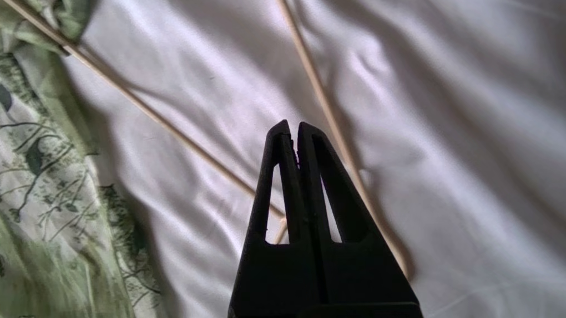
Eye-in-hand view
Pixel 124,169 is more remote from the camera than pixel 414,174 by 3.7cm.
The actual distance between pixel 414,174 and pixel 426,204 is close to 1.7cm.
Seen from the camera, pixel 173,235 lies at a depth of 22.8cm.
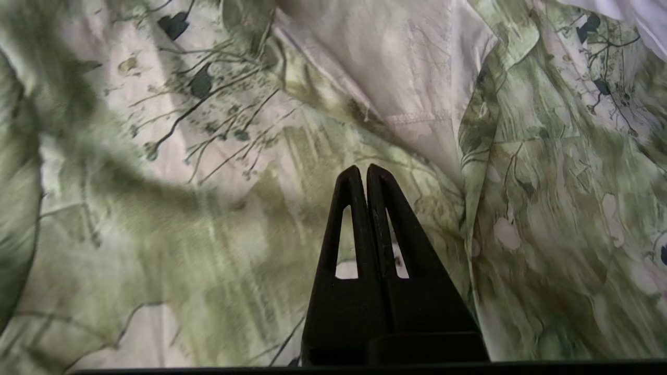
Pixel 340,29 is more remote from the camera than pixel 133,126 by 7.3cm.
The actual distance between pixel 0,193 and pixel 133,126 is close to 6.2cm.
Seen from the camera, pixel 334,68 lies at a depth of 21.9cm.
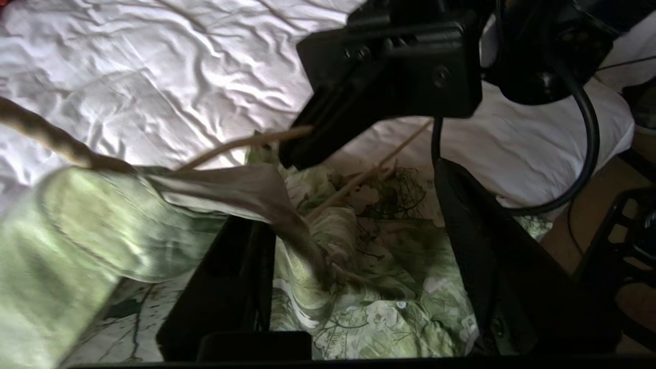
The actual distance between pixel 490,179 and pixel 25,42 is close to 84.9cm.
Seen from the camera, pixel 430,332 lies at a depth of 42.1cm.
